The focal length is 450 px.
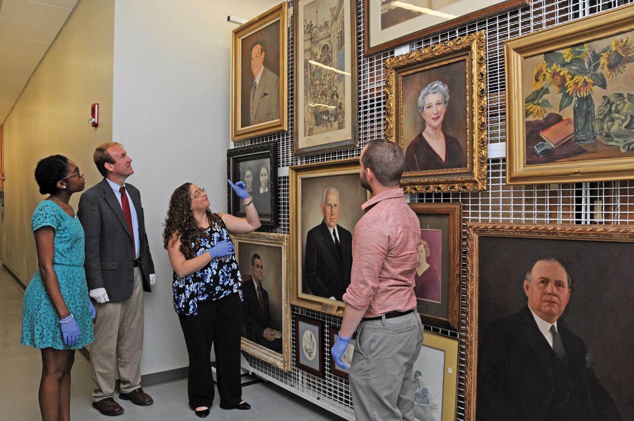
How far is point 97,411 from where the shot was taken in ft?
11.7

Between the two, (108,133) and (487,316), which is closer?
(487,316)

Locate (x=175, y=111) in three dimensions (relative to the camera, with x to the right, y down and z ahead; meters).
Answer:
(-1.40, -0.97, 4.46)

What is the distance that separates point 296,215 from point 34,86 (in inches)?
275

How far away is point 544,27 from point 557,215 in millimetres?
868

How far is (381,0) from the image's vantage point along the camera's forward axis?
286 cm

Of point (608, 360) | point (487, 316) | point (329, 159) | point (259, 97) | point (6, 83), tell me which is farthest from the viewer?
point (6, 83)

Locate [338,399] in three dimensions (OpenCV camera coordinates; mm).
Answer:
(153, 1351, 3240)

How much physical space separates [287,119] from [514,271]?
2.20m

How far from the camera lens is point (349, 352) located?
3148 mm

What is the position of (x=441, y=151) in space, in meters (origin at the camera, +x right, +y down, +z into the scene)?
(0.69, -0.33, 2.50)

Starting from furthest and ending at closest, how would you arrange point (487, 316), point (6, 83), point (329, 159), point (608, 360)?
point (6, 83) → point (329, 159) → point (487, 316) → point (608, 360)

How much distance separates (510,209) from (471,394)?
3.15 feet

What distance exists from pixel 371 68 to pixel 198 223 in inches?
66.6

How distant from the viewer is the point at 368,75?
118 inches

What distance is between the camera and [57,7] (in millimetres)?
5266

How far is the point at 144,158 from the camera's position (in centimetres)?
427

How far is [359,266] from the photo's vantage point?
2.06 metres

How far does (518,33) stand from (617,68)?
20.5 inches

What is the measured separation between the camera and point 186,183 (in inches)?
135

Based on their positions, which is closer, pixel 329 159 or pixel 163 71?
pixel 329 159

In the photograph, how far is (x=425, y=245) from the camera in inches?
102

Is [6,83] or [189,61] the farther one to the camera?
[6,83]
